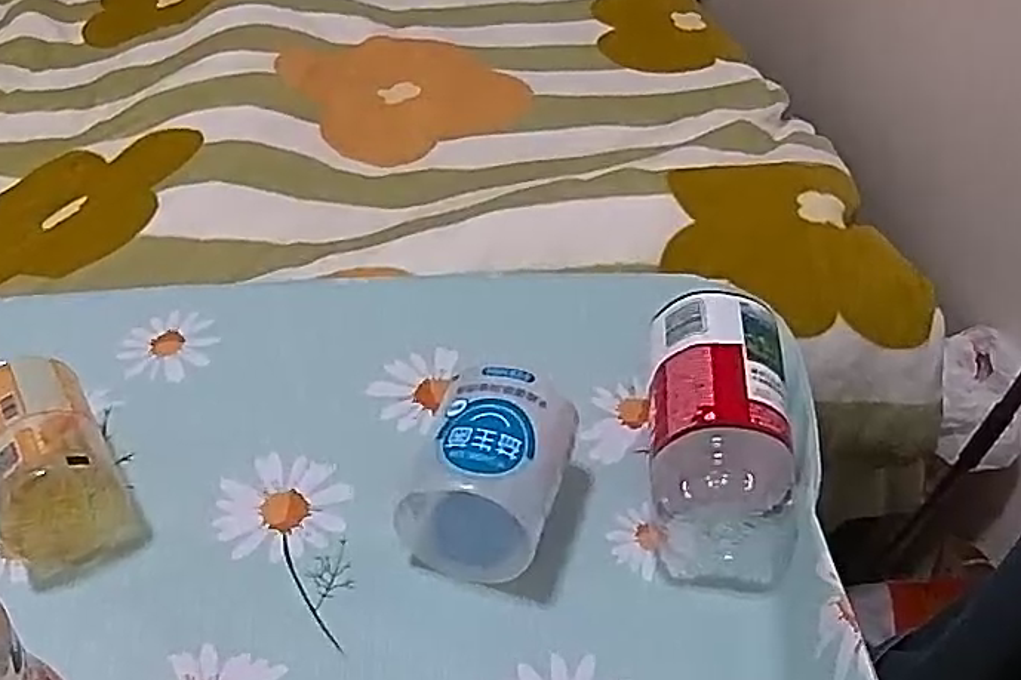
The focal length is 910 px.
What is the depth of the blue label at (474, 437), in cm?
36.0
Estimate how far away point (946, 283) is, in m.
0.881
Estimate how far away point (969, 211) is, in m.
0.815
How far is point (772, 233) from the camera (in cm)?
63.1
